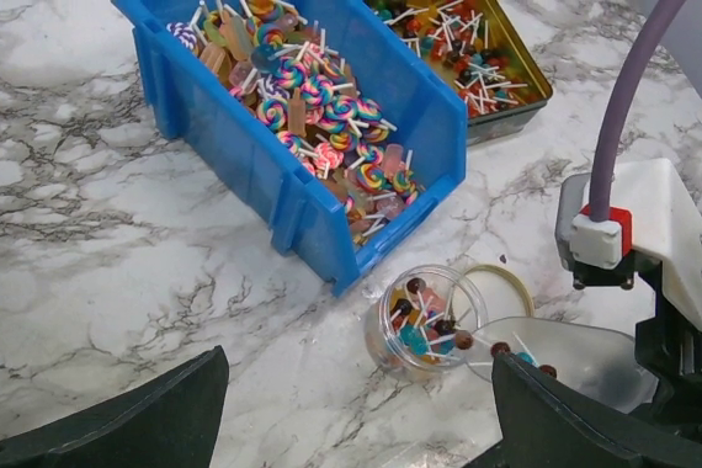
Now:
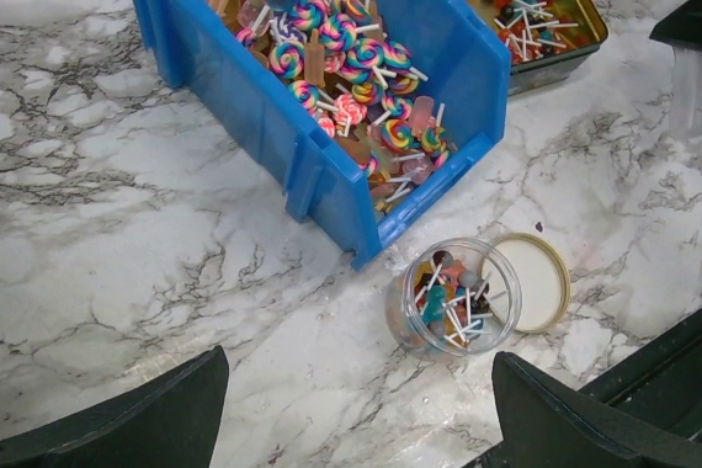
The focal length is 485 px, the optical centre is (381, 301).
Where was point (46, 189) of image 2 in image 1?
[50, 227]
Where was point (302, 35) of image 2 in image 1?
[285, 92]
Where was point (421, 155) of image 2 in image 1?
[393, 195]
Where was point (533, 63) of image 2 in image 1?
[489, 116]
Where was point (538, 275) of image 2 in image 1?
[504, 302]
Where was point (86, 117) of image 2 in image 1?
[90, 164]
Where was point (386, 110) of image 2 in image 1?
[360, 156]
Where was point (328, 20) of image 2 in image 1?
[308, 80]
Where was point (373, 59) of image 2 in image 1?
[348, 112]
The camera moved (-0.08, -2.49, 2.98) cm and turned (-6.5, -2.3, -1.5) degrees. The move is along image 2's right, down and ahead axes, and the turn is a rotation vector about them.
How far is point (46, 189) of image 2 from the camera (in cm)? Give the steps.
Match in image 1: (50, 227)
Lens distortion: small
Corrected for the turn = (50, 227) rotated by (6.5, 2.3, 1.5) degrees = (73, 164)
Disparity in x = 73 - 46 = 27 px
Pixels from centre = 73 - 381 = -308 px
Depth = (focal length · move right - pixels from centre · move ahead) / disparity = (485 · (-0.08) - (-308) · 2.98) / 27 = (-38.8 - (-917.84)) / 27 = 879.04 / 27 = 32.6 cm
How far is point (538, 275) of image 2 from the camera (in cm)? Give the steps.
Match in image 1: (504, 302)
Lens distortion: small
Corrected for the turn = (504, 302) rotated by (6.5, 2.3, 1.5) degrees = (526, 250)
Disparity in y = 250 - 275 = -25 px
Pixels from centre = 250 - 301 = -51 px
Depth = (focal length · move down - pixels from centre · move ahead) / disparity = (485 · (-2.49) - (-51) · 2.98) / (-25) = (-1207.65 - (-151.98)) / (-25) = -1055.67 / (-25) = 42.2 cm
